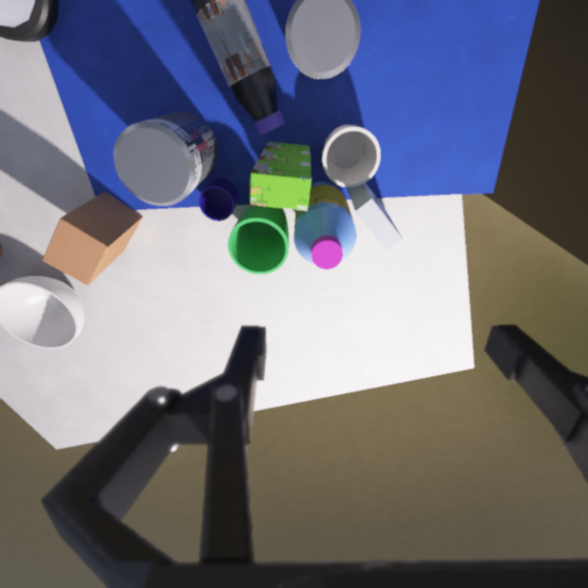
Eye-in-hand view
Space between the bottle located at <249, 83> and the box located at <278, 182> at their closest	12 millimetres
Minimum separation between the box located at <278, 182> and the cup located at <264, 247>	35 millimetres
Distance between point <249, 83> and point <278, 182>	129 millimetres
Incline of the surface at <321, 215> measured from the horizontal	54°
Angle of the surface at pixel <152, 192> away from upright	90°
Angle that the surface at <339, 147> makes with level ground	0°
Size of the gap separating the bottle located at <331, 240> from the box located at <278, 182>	18 millimetres
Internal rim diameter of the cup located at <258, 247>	61 millimetres
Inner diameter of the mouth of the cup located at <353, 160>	52 millimetres
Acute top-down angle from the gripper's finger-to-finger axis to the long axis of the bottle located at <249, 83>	66°
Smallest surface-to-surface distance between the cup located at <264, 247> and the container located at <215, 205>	10 millimetres
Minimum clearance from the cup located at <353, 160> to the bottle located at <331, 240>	14 millimetres
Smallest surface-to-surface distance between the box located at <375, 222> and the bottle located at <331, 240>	7 millimetres
